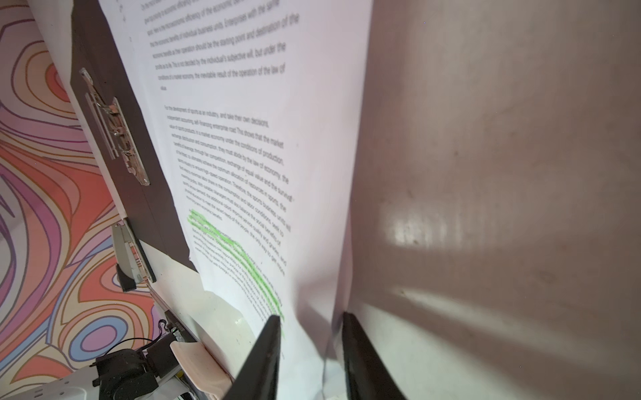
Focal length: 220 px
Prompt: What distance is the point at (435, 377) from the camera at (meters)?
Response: 0.090 m

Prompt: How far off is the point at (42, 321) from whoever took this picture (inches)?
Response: 21.7 in

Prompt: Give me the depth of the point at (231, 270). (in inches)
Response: 7.0 in

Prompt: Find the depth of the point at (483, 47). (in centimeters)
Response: 5.0 cm

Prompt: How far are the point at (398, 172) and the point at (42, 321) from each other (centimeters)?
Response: 88.4 cm

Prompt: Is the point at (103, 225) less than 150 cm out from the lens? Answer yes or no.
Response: yes

